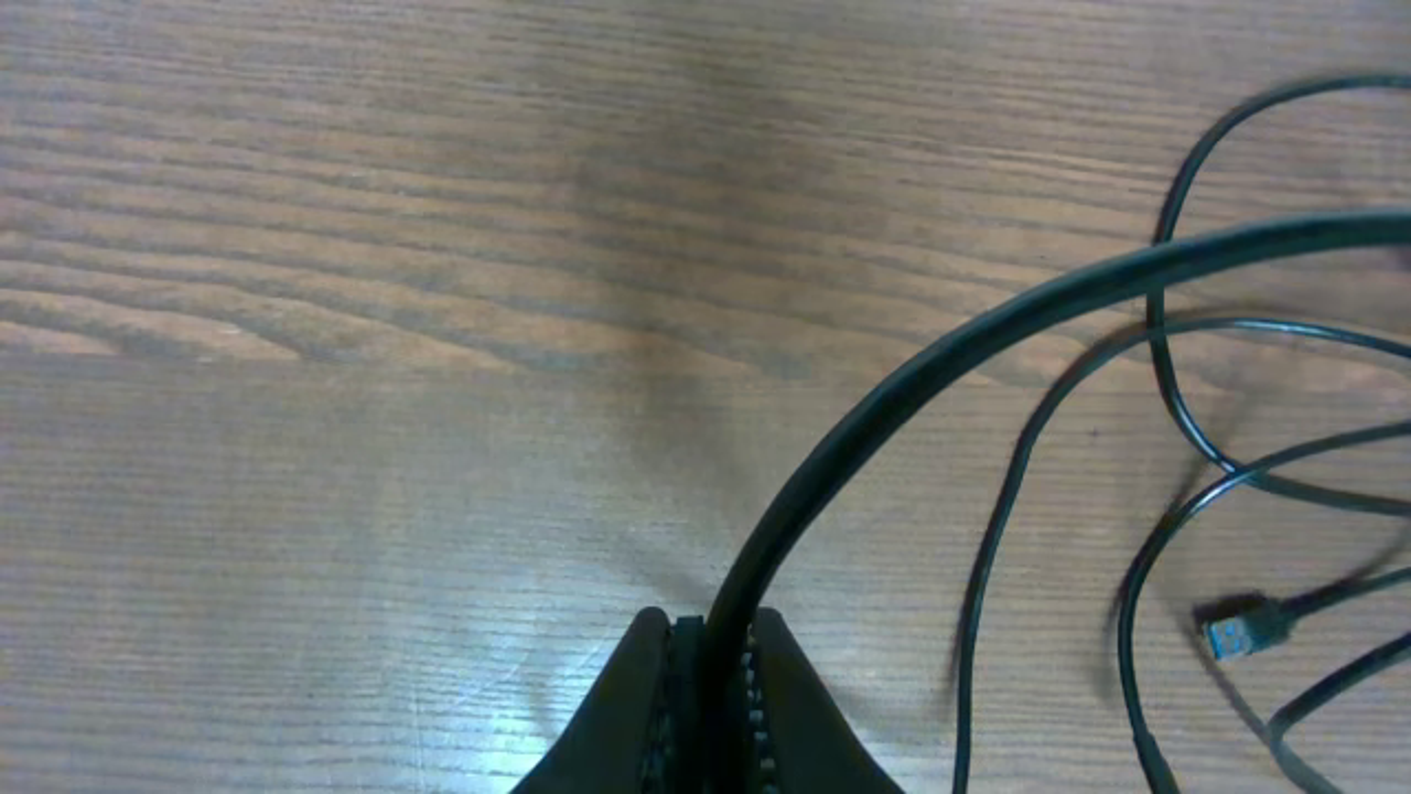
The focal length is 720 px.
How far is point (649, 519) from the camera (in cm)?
24.9
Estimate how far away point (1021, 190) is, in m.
0.276
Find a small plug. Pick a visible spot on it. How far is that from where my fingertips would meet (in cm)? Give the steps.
Where the fingertips would meet: pixel (704, 652), depth ≈ 9.5 cm
Small plug: pixel (1246, 625), depth ≈ 26.2 cm
Ahead = object depth - fingertip depth = 26.2 - 9.5 = 16.7 cm
Right of the fingertips ≈ 19.9 cm
Down from the fingertips ≈ 5.0 cm
Distance = √(ahead² + right² + down²) = √(16.7² + 19.9² + 5.0²) = 26.5 cm
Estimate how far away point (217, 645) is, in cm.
23.3
